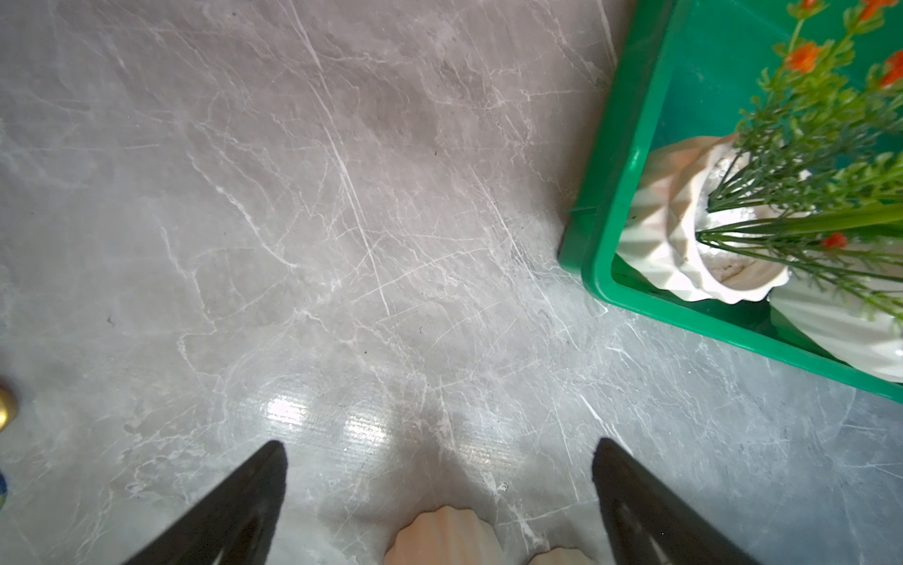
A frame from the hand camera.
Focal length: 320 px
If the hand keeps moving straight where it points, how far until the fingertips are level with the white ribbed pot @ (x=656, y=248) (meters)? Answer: About 0.102 meters.
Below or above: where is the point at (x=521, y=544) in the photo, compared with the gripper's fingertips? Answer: The point at (x=521, y=544) appears below the gripper's fingertips in the photo.
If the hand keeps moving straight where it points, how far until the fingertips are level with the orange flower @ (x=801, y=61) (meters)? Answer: About 0.054 meters.
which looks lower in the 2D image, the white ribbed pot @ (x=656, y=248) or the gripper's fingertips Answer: The gripper's fingertips are lower in the 2D image.
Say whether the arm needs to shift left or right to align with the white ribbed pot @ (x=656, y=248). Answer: Looks like right.
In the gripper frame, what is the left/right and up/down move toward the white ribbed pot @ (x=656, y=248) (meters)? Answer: Shift 0.119 meters to the right and 0.022 meters up.
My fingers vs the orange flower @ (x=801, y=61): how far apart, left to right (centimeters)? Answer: Approximately 11.2 centimeters to the right.
